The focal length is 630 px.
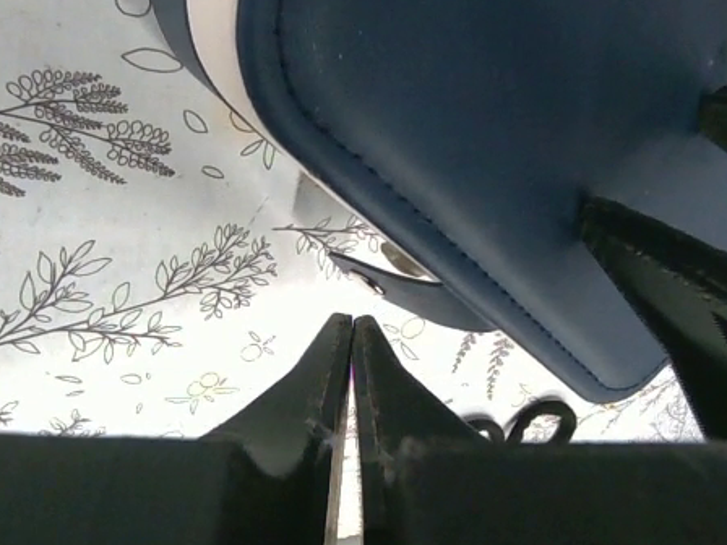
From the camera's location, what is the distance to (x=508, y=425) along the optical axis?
0.811 ft

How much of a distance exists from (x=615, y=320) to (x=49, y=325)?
0.13 meters

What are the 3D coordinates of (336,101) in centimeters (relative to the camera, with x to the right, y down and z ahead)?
(-0.4, -2.3, 8.4)

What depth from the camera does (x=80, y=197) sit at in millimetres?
125

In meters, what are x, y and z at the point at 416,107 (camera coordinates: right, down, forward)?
(0.008, -0.024, 0.091)

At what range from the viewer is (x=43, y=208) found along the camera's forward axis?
0.12m

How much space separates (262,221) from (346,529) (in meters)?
0.13

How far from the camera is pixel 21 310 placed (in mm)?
131

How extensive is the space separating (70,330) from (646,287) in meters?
0.12

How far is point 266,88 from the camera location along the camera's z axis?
0.08m

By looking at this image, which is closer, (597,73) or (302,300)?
(597,73)

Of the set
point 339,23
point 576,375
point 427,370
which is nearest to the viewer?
point 339,23

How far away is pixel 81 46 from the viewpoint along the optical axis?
0.11 m

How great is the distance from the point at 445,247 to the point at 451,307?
0.100 feet

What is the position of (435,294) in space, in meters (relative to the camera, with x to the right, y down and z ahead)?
(0.015, 0.005, 0.134)

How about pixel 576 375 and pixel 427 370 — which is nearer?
pixel 576 375

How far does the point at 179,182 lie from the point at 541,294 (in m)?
0.08

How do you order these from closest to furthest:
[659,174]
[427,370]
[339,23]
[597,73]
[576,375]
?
[339,23] → [597,73] → [659,174] → [576,375] → [427,370]

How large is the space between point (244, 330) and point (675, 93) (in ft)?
0.36

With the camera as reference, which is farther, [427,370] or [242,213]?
[427,370]

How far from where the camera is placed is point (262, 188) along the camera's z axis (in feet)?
0.47

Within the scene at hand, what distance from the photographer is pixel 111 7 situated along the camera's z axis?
11.1 centimetres

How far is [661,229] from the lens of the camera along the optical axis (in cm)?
10.4
